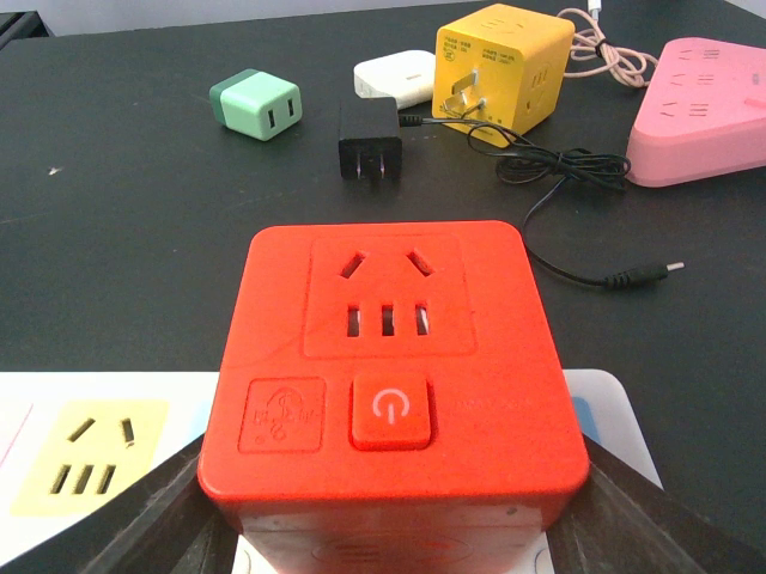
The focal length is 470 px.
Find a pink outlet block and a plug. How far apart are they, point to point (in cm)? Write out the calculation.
Pink outlet block: pixel (700, 122), depth ~ 24.0 cm
Plug: pixel (256, 104), depth ~ 28.4 cm
Offset in the image plane ~ 24.2 cm
Depth offset = 28.4 - 24.0 = 4.4 cm
Distance = sqrt(offset in the image plane**2 + depth offset**2) = sqrt(24.2**2 + 4.4**2) = 24.6 cm
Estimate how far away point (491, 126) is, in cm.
26.7
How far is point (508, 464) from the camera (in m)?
0.07
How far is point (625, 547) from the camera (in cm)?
6.4
